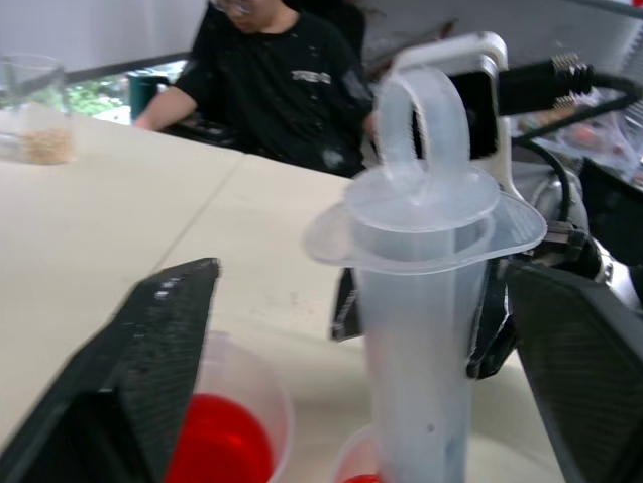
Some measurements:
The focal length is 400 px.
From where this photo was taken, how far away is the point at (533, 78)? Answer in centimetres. 15.3cm
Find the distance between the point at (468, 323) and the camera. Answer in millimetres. 110mm
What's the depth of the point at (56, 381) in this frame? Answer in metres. 0.058m
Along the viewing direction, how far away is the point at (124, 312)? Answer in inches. 2.7in
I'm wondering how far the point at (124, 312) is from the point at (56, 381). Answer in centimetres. 1.4cm
